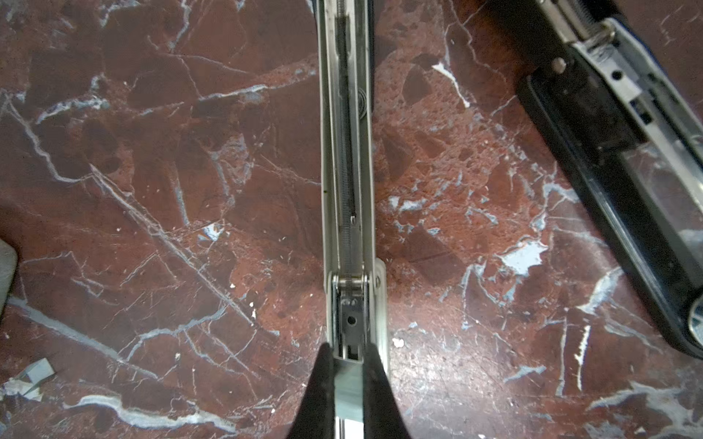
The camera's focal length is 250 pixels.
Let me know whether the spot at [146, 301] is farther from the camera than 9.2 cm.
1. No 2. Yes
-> 2
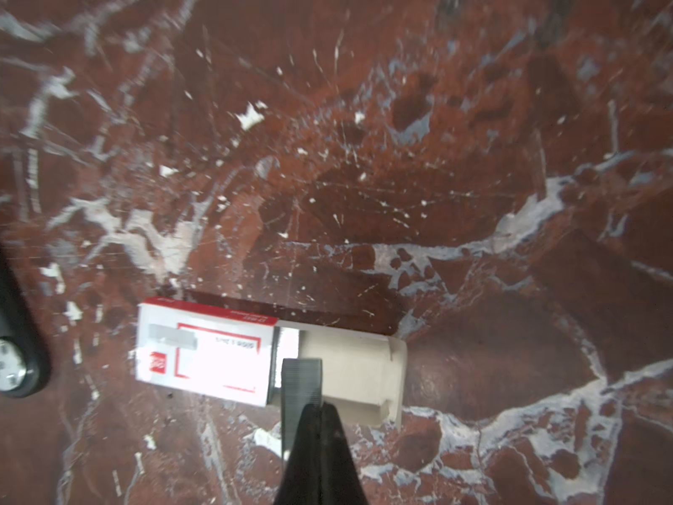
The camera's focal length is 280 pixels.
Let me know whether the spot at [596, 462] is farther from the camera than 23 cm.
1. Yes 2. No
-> 2
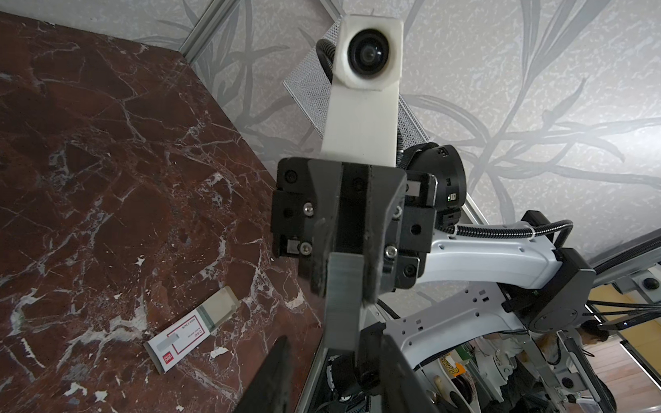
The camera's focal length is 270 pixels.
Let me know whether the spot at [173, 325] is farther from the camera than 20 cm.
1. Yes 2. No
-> 1
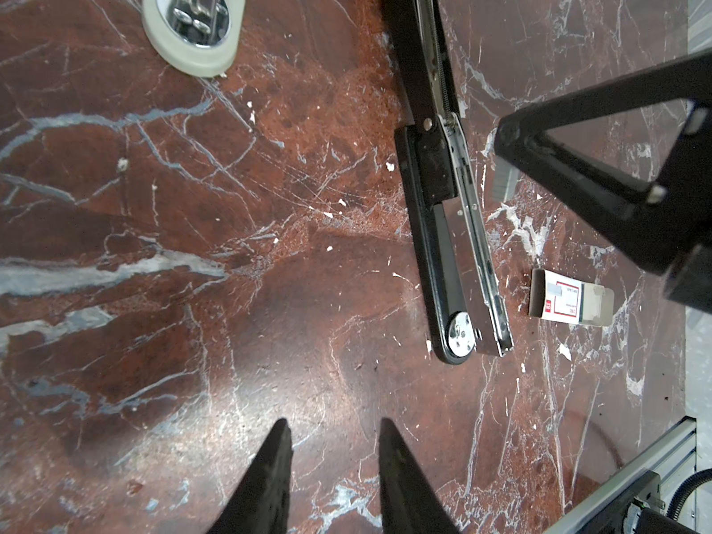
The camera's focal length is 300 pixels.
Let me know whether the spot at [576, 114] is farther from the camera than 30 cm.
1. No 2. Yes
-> 1
